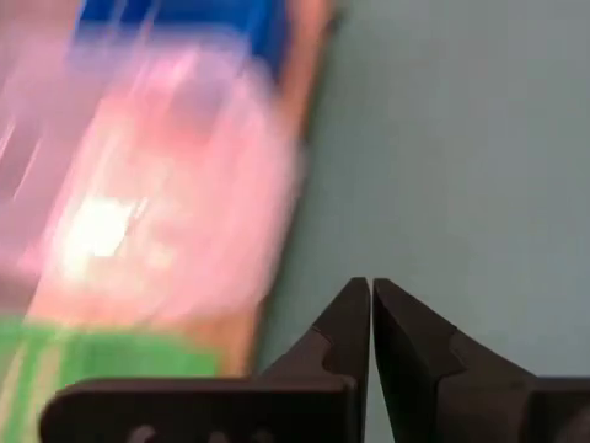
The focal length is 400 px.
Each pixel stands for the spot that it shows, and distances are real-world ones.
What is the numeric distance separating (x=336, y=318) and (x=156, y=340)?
0.24 meters

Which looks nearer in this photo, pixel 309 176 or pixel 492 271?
pixel 492 271

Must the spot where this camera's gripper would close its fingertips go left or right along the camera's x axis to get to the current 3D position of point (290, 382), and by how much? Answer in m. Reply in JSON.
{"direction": "left", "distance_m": 0.021}

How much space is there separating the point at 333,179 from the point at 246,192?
0.07 metres

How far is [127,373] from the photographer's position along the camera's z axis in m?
0.29

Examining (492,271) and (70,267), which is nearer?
(492,271)

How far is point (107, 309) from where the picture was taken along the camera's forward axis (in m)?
0.31

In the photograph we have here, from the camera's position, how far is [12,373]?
0.915 ft

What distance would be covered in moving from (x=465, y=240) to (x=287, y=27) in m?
0.20

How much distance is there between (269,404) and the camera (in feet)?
0.12

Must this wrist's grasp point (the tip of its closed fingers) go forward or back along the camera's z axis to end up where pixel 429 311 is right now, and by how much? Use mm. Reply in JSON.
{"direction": "back", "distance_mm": 28}

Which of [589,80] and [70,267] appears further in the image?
[70,267]

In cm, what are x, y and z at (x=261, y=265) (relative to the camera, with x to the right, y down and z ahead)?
(-2.2, 2.9, 27.0)

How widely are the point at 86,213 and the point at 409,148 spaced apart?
0.26 m

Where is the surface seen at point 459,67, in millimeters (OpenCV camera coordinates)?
(130, -122, 302)

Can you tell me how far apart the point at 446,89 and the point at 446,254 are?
131 millimetres

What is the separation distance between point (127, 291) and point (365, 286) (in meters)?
0.26

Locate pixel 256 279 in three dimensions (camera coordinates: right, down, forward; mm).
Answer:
(-25, 39, 269)

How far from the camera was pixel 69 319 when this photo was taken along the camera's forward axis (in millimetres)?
323

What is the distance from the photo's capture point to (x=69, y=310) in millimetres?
325

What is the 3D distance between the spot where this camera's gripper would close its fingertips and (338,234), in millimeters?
197

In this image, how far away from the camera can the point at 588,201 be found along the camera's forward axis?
0.24 m

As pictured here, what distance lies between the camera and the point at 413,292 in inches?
10.75

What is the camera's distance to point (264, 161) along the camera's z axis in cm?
28.5

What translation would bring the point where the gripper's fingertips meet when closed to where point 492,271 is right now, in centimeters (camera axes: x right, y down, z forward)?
(11.3, 1.4, 14.9)
